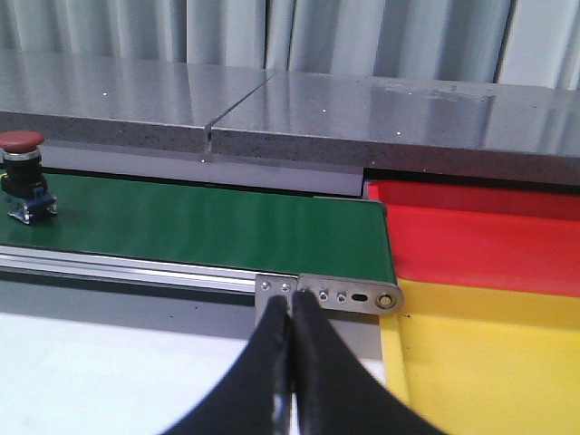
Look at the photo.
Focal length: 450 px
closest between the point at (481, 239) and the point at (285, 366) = point at (285, 366)
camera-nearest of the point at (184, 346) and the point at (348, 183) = point at (184, 346)
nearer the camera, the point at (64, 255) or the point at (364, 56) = point at (64, 255)
